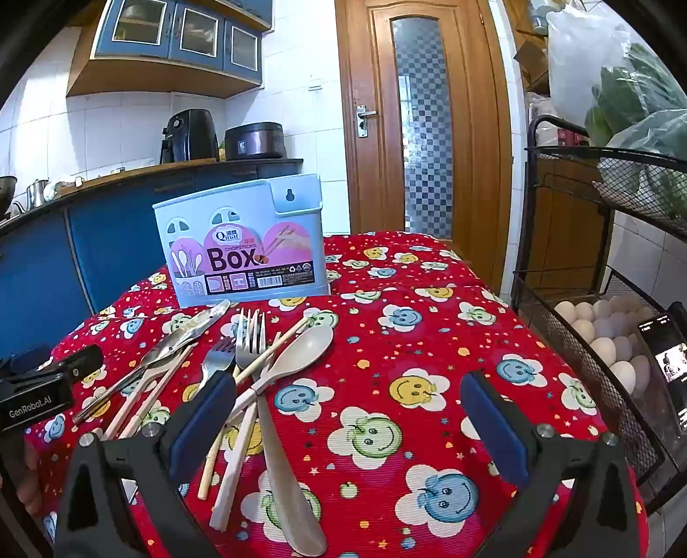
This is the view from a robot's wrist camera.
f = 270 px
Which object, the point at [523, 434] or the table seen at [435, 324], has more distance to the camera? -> The table seen at [435, 324].
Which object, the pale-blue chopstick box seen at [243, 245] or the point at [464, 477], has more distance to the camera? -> The pale-blue chopstick box seen at [243, 245].
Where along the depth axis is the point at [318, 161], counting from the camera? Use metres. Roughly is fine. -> 1.42 m.
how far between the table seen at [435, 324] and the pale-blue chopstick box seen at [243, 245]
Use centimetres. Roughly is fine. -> 20 cm.
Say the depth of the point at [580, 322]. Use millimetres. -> 238 mm.
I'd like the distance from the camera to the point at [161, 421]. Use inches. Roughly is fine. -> 5 in.
